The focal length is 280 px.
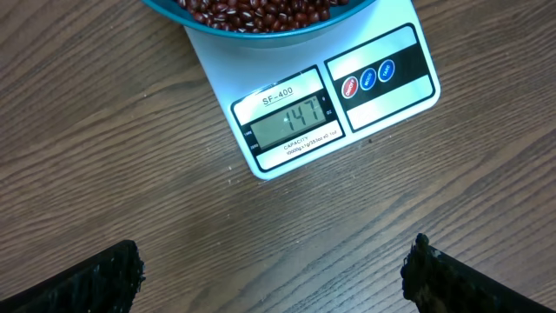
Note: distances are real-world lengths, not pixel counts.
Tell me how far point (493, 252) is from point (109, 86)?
336mm

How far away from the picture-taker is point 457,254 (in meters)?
0.228

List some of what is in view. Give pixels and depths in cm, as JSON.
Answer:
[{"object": "grey display", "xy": [289, 119], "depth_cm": 20.5}]

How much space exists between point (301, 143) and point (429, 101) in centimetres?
10.0

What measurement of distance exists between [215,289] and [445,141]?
0.722 feet

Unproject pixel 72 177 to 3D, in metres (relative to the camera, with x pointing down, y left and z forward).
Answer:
(0.016, 0.166, 0.224)

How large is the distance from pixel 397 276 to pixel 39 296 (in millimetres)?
235

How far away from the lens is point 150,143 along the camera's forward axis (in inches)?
8.78

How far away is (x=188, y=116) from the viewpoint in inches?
8.75

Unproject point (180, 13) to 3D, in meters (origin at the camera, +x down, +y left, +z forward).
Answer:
(-0.079, 0.054, 0.153)

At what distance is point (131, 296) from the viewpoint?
0.091 metres

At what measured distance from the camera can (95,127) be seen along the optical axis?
22.2 cm

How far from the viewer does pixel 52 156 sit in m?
0.223

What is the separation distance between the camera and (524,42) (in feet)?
0.720

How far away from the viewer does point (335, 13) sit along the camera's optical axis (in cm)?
17.4
